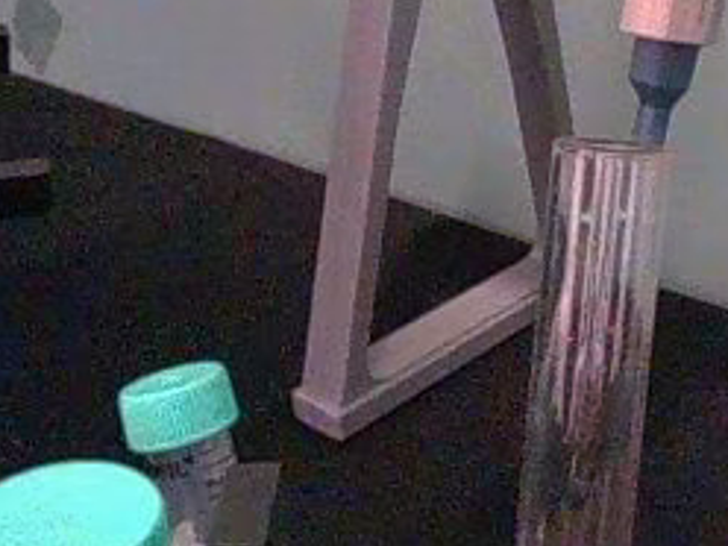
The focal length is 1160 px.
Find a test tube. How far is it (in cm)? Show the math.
Pixel: (606, 180)
Edges: (528, 433), (639, 444)
Span in pixels = sqrt((639 - 528)^2 + (444 - 433)^2) = 112 px
Real span: about 1.6 cm
Depth = focal length * real span / span in pixels = 1160 * 1.6 / 112 = 16.6 cm
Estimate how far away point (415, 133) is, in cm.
60.2
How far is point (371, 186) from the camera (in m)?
0.39
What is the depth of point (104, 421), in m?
0.43
